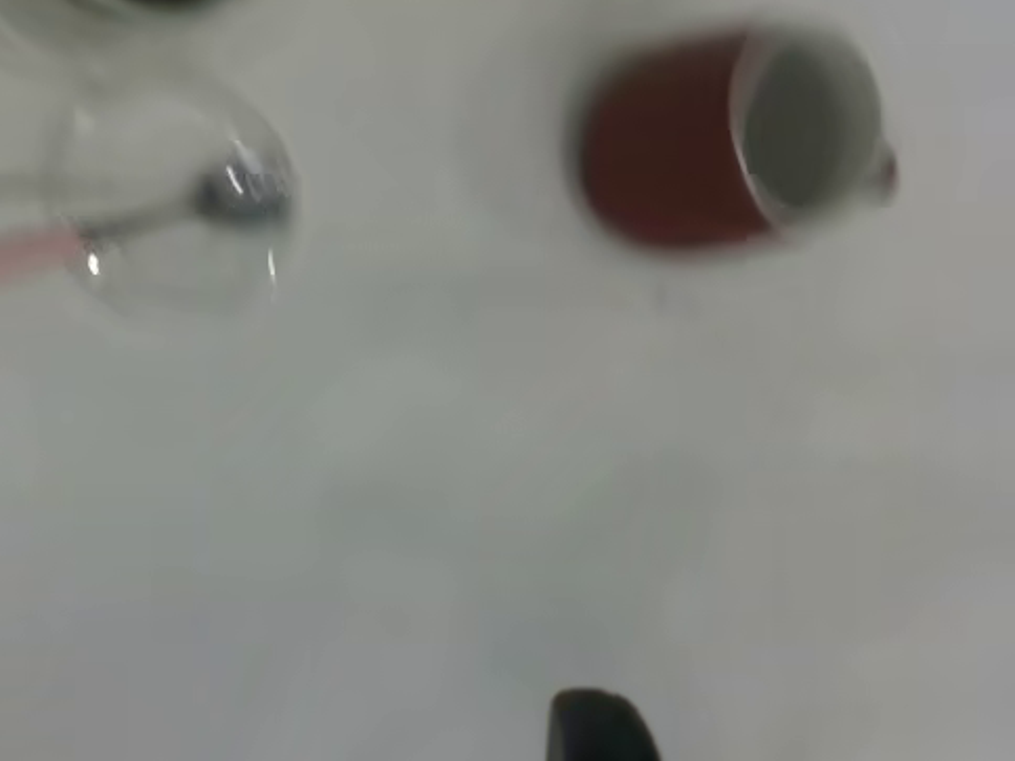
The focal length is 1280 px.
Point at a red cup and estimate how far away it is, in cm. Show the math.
Pixel: (743, 135)
Endpoints: (708, 35), (753, 238)
Size in pixels = sqrt((753 - 708)^2 + (238 - 35)^2) = 208 px
Real size ≈ 7.7 cm
Depth = focal length * real size / size in pixels = 1280 * 7.7 / 208 = 47.4 cm
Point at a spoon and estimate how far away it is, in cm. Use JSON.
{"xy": [244, 191], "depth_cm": 47.0}
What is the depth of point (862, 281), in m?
0.624
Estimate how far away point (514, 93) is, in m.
0.523
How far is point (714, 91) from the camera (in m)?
0.461
